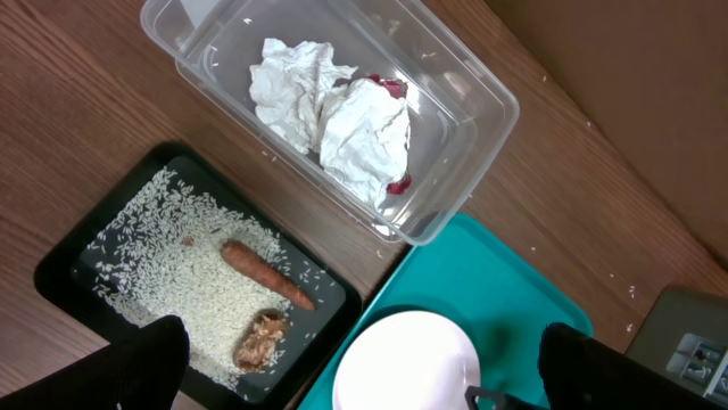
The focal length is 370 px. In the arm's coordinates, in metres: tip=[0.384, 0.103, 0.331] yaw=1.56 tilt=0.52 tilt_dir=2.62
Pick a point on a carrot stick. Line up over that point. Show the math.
Carrot stick: pixel (241, 257)
Spot straight below the gripper: (283, 233)
Gap right in the picture ≈ -0.045 m
Gap up in the picture ≈ -0.022 m
Picture right, in the arm's axes = (cos(yaw), sin(yaw)) = (cos(1.56), sin(1.56)) = (0.011, 1.000)
Picture up, in the arm's axes = (-sin(yaw), cos(yaw)) = (-1.000, 0.011)
Move = gap right × picture right + gap up × picture up = -0.045 × (0.011, 1.000) + (-0.022) × (-1.000, 0.011) = (0.022, -0.045) m
Goal = tip + move = (0.384, 0.103) + (0.022, -0.045) = (0.406, 0.058) m
Distance to move = √(0.022² + (-0.045)²) = 0.050 m
Lined up before the move (within 0.02 m)? 0.050 ≥ 0.02, so no
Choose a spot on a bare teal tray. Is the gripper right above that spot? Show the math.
Bare teal tray: pixel (461, 278)
Spot straight below the gripper: (283, 233)
Gap right in the picture ≈ 0.222 m
Gap up in the picture ≈ -0.060 m
Picture right, in the arm's axes = (cos(yaw), sin(yaw)) = (cos(1.56), sin(1.56)) = (0.011, 1.000)
Picture up, in the arm's axes = (-sin(yaw), cos(yaw)) = (-1.000, 0.011)
Move = gap right × picture right + gap up × picture up = 0.222 × (0.011, 1.000) + (-0.060) × (-1.000, 0.011) = (0.062, 0.221) m
Goal = tip + move = (0.384, 0.103) + (0.062, 0.221) = (0.446, 0.324) m
Distance to move = √(0.062² + 0.221²) = 0.230 m
Lined up (within 0.02 m)? 0.230 ≥ 0.02, so no
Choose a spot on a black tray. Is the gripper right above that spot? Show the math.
Black tray: pixel (66, 273)
Spot straight below the gripper: (283, 233)
Gap right in the picture ≈ -0.212 m
Gap up in the picture ≈ -0.037 m
Picture right, in the arm's axes = (cos(yaw), sin(yaw)) = (cos(1.56), sin(1.56)) = (0.011, 1.000)
Picture up, in the arm's axes = (-sin(yaw), cos(yaw)) = (-1.000, 0.011)
Move = gap right × picture right + gap up × picture up = -0.212 × (0.011, 1.000) + (-0.037) × (-1.000, 0.011) = (0.035, -0.212) m
Goal = tip + move = (0.384, 0.103) + (0.035, -0.212) = (0.419, -0.109) m
Distance to move = √(0.035² + (-0.212)²) = 0.215 m
Lined up (within 0.02 m)? 0.215 ≥ 0.02, so no
